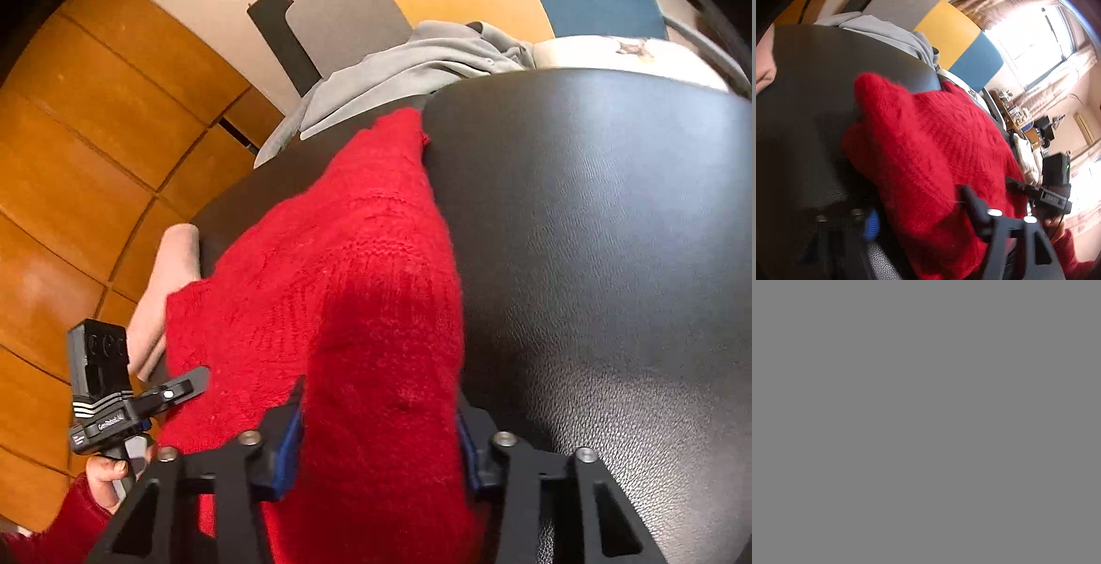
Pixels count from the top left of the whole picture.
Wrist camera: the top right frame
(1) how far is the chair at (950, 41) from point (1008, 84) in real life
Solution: 105.7 cm.
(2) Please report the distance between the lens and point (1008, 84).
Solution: 126.8 cm.
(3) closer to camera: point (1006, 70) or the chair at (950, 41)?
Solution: The chair at (950, 41).
